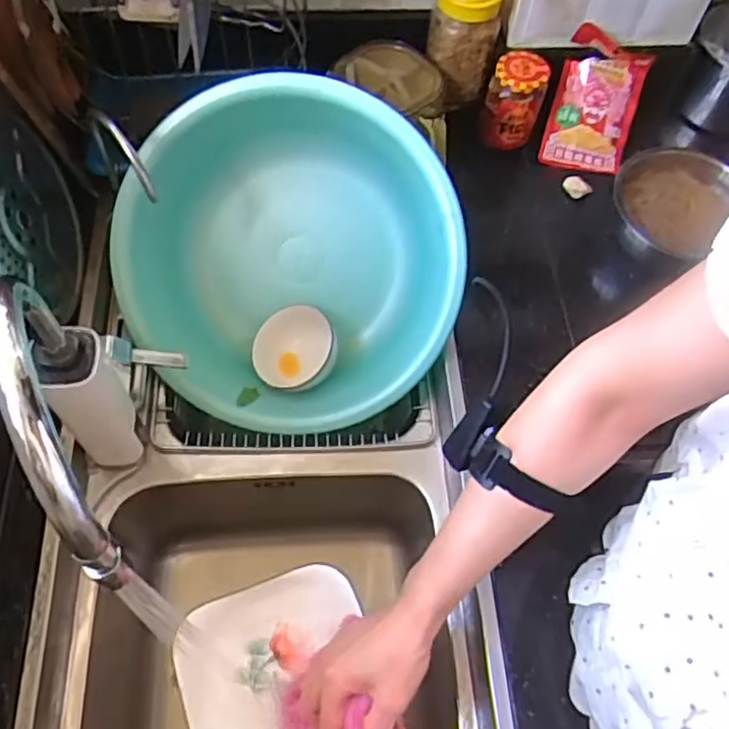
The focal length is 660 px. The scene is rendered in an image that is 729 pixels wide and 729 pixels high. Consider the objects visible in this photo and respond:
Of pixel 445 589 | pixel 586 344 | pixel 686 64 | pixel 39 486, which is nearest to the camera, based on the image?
pixel 39 486

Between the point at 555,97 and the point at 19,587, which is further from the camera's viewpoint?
the point at 555,97

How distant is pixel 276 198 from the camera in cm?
81.9

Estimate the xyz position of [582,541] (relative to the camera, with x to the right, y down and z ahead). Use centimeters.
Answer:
(20.9, 16.9, 63.0)

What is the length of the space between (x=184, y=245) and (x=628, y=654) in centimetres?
62.8

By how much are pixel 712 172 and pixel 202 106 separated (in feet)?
2.063

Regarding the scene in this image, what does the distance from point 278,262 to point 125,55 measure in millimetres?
308

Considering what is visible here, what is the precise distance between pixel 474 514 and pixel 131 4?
587 millimetres

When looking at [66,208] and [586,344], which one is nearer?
[586,344]

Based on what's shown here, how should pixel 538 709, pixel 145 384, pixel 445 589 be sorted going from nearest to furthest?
1. pixel 445 589
2. pixel 538 709
3. pixel 145 384

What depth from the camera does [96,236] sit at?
819mm

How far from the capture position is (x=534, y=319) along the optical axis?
0.778 meters

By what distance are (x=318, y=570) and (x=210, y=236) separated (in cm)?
42.1

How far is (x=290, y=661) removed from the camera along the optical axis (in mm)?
617

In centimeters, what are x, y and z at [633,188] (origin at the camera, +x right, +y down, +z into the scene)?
(33.5, -21.9, 82.0)

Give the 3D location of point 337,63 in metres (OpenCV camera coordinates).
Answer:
(-0.035, -0.392, 0.860)

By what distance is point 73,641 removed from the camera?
0.634 meters

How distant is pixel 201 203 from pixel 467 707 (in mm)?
615

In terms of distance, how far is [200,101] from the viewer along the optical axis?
0.680m

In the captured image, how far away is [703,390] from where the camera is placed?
1.330ft

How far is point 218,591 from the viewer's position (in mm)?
806

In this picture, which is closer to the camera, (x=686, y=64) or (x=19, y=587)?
(x=19, y=587)

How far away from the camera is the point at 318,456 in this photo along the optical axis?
72.4 centimetres
